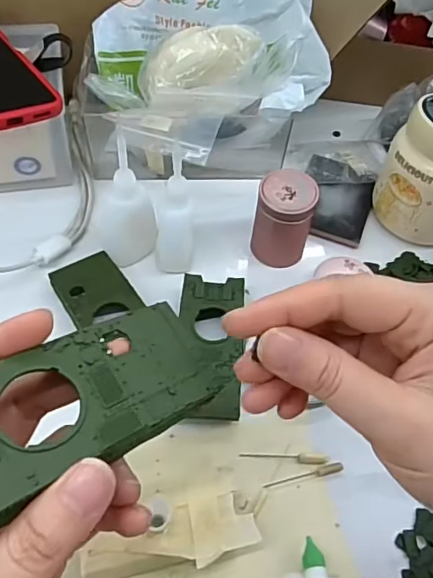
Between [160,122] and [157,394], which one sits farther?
[160,122]

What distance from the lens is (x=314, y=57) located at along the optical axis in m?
0.44

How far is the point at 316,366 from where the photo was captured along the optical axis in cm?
18.3

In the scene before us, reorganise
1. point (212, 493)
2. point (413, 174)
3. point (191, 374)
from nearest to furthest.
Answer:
point (191, 374) < point (212, 493) < point (413, 174)

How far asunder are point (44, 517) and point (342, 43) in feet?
1.41

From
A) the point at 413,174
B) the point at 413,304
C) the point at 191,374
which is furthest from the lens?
the point at 413,174

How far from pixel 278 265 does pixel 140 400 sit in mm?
254

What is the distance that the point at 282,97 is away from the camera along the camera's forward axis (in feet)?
1.36

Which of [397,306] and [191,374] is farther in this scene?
[191,374]

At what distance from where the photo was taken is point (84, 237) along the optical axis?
425 mm

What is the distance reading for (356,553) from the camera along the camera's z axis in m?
0.30

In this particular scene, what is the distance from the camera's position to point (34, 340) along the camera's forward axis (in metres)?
0.19

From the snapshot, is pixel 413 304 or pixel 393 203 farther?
pixel 393 203

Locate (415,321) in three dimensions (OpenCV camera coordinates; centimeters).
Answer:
(7.0, 1.1, 18.1)

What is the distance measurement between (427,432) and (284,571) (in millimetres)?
165

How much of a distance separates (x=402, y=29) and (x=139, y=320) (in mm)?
482

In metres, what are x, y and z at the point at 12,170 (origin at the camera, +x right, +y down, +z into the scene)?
(-0.172, -0.101, 0.440)

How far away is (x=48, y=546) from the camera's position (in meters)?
0.16

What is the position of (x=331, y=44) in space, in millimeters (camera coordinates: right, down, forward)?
(104, -220, 443)

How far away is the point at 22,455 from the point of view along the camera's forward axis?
16.8 centimetres

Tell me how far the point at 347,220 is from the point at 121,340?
297 millimetres

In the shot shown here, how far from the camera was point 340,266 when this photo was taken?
39.5 cm

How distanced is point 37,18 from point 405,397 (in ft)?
1.50
